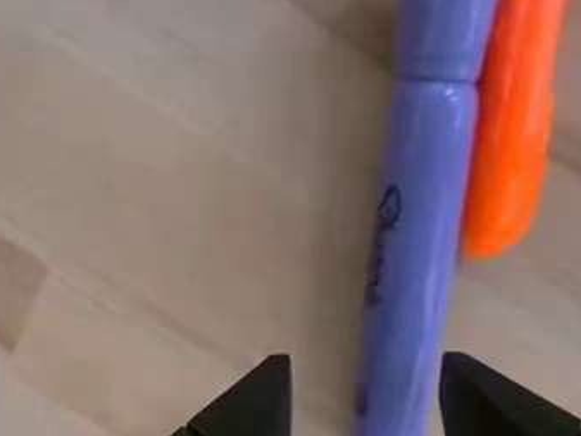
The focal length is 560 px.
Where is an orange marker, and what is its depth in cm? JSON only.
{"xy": [518, 74], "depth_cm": 9.8}
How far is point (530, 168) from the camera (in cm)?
10.5
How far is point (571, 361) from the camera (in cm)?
12.7
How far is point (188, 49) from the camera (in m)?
0.115
